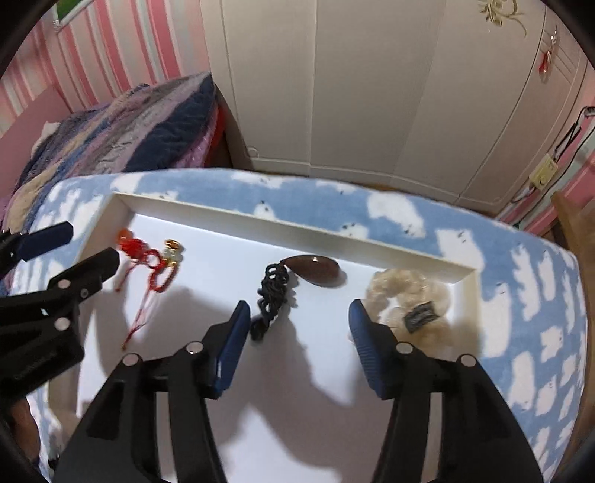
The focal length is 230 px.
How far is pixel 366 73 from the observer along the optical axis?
59.9cm

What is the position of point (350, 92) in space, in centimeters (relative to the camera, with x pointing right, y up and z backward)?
(19.0, 54.9, -68.1)

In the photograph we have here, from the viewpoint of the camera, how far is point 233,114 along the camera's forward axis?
2.716ft

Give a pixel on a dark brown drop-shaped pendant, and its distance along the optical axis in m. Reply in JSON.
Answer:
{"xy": [312, 269], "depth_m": 0.161}

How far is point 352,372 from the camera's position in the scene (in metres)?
0.135

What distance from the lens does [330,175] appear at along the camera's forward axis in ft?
3.490

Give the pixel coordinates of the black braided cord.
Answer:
(273, 297)

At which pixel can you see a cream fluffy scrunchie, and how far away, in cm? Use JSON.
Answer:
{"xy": [405, 297], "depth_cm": 13.5}

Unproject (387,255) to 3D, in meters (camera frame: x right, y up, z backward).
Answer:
(0.063, -0.008, -0.152)

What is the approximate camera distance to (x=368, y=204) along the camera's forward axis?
7.82 inches

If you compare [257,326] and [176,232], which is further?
[176,232]

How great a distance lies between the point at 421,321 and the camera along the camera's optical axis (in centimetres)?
13.2

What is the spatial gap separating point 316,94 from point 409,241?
0.766 meters

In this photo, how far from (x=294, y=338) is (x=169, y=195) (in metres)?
0.178

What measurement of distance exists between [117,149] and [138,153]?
20.8cm

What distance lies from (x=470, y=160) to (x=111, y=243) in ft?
3.934

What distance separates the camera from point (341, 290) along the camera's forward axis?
0.530ft

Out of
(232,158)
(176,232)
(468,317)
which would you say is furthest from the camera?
(232,158)

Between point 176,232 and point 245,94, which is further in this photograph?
point 245,94

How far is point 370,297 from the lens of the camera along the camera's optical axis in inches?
5.54
